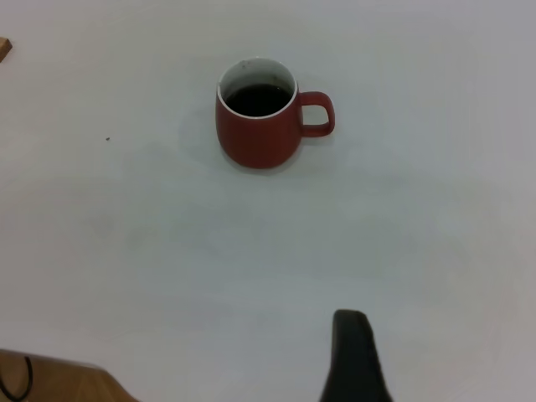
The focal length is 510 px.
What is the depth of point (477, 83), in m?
0.610
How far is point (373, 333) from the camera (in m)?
0.469
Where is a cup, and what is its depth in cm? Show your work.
Location: (258, 130)
Edge pixels: (237, 63), (294, 153)
Size in the image = √((294 - 237)² + (153 - 63)²) = 107 px
Real size ≈ 10.9 cm
Distance = focal length × real size / size in the image = 510 × 10.9 / 107 = 52.0 cm
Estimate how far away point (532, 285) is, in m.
0.489
